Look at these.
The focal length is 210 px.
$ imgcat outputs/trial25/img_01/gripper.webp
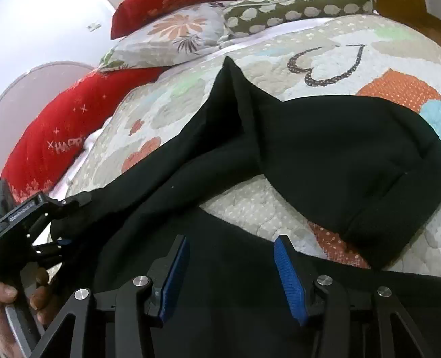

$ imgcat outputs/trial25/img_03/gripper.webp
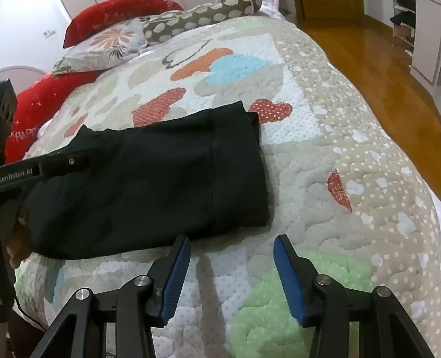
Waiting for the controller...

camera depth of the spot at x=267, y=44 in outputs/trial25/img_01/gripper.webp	0.38 metres
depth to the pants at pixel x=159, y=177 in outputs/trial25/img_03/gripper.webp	0.17 metres
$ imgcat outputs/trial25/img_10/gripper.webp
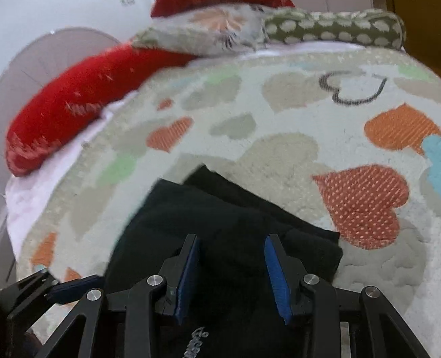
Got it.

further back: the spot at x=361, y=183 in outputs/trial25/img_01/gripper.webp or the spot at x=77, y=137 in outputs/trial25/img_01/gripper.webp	the spot at x=77, y=137 in outputs/trial25/img_01/gripper.webp
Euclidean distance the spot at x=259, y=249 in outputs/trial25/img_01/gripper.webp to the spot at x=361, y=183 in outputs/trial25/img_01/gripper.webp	0.08 metres
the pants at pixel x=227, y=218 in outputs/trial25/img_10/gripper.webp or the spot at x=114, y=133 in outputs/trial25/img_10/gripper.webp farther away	the spot at x=114, y=133 in outputs/trial25/img_10/gripper.webp
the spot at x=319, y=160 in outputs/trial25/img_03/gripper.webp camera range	0.16 metres
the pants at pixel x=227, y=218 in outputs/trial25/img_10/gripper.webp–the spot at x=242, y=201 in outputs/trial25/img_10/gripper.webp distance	0.04 metres
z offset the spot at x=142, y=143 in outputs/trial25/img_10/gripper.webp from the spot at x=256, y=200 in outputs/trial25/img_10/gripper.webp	0.18 metres
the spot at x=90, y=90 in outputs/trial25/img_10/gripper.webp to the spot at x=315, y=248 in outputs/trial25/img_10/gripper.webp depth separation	0.45 metres
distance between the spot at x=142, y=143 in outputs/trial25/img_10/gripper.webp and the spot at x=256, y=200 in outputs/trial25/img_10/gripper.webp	0.27 metres
